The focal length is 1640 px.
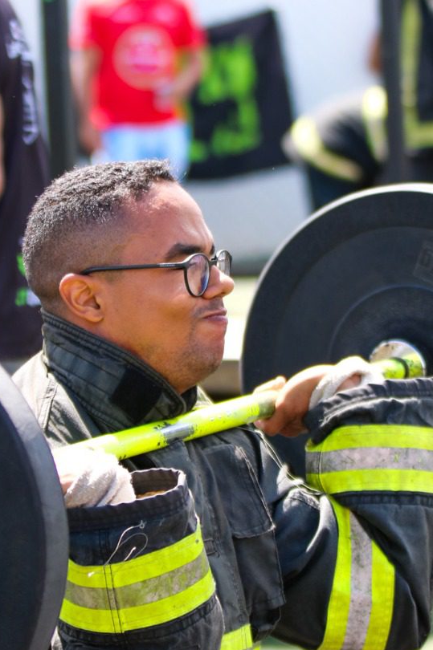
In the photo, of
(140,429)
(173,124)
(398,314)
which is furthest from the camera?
(173,124)

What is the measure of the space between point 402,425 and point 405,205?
458 millimetres

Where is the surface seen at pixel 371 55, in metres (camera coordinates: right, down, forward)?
(0.86, -1.49, 9.07)

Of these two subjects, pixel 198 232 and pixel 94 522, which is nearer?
pixel 94 522

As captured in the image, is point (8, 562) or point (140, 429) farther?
point (140, 429)

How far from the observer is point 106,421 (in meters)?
2.01

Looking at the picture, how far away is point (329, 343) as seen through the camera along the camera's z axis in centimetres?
252

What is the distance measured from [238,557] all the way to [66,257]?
0.43m

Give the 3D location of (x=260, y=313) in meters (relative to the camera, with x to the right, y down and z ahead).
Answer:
(0.07, -0.02, 2.57)

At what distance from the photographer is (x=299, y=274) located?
2.54 metres

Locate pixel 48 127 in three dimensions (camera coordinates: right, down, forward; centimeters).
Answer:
(-37, -43, 356)

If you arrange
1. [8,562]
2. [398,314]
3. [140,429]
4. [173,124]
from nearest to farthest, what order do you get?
[8,562] → [140,429] → [398,314] → [173,124]

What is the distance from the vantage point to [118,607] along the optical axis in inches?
67.8

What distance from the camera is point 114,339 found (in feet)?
6.60

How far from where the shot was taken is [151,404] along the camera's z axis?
202 centimetres

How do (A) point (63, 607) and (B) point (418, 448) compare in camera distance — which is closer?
(A) point (63, 607)

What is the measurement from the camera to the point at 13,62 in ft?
10.9

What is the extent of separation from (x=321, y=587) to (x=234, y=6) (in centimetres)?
760

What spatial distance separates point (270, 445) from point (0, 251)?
113 centimetres

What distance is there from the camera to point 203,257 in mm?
2030

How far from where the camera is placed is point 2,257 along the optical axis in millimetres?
3363

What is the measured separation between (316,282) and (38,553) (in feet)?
3.42

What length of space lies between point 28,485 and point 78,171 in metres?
0.66
